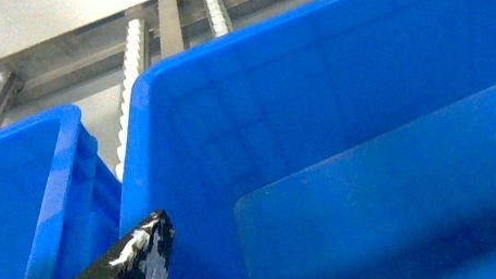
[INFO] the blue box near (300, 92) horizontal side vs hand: left
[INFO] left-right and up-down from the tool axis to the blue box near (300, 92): left: 1.9 cm / down: 9.8 cm
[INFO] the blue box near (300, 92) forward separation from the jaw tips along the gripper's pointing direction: 26.7 cm
